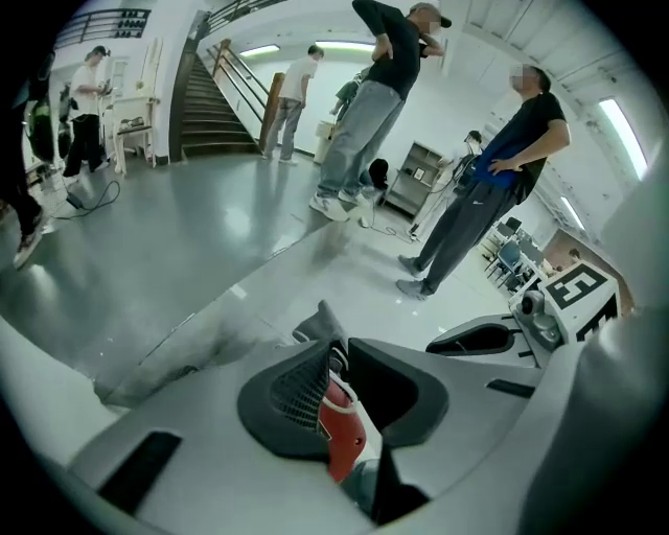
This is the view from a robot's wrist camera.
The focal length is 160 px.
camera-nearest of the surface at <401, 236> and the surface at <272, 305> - The surface at <272, 305>
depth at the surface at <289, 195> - 41.9 inches
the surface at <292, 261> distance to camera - 29.5 inches
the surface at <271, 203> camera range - 35.5 inches
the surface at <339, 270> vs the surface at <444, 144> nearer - The surface at <339, 270>
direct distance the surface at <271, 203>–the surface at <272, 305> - 24.1 inches
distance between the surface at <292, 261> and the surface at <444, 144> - 126.1 inches
